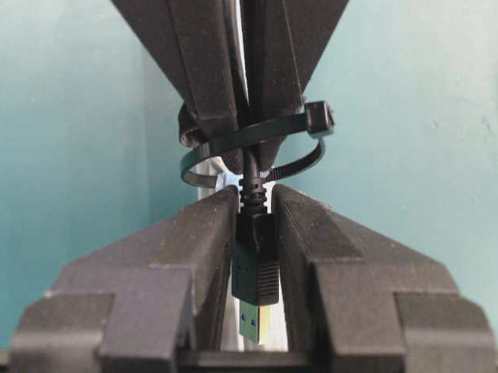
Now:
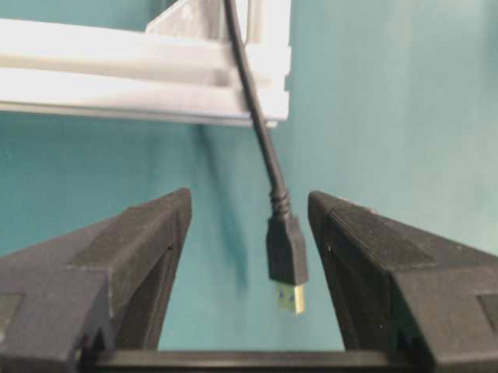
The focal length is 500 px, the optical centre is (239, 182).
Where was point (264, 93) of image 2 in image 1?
out of view
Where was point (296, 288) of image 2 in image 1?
moved
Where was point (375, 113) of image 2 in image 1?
out of view
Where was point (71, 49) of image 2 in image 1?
out of view
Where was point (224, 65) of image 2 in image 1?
out of view
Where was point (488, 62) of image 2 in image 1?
out of view
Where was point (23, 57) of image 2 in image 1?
out of view
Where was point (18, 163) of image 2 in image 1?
out of view
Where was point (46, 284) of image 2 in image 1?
on the gripper
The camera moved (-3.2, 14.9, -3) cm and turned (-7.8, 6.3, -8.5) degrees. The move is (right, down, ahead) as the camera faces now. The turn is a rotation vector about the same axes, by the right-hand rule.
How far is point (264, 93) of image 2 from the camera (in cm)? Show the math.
Same point in image 1: out of view, so can't triangulate
Depth by eye ≈ 21.1 cm
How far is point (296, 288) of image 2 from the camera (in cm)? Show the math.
Same point in image 1: it moved, so can't triangulate
Depth by eye ≈ 20.5 cm
